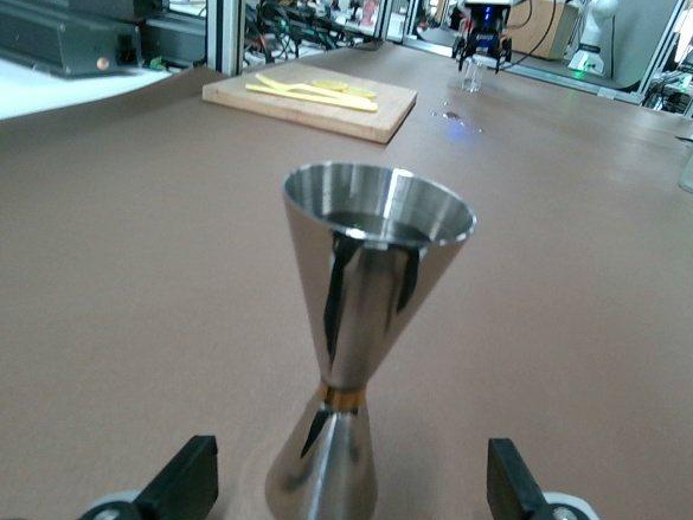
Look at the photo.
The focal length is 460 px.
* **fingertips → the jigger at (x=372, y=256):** 0.097 meters
